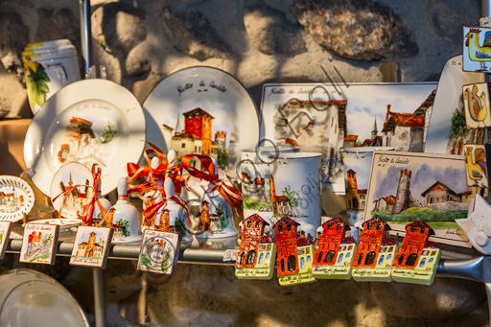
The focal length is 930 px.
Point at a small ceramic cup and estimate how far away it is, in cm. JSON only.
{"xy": [357, 178], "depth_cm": 115.4}
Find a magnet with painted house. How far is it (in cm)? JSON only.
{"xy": [292, 254], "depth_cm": 104.0}
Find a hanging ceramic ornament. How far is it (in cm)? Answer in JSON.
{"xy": [215, 214], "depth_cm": 117.1}
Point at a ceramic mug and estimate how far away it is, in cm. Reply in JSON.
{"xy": [259, 179], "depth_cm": 116.1}
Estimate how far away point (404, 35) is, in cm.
132.5
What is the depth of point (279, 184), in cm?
112.1
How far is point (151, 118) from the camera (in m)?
1.335
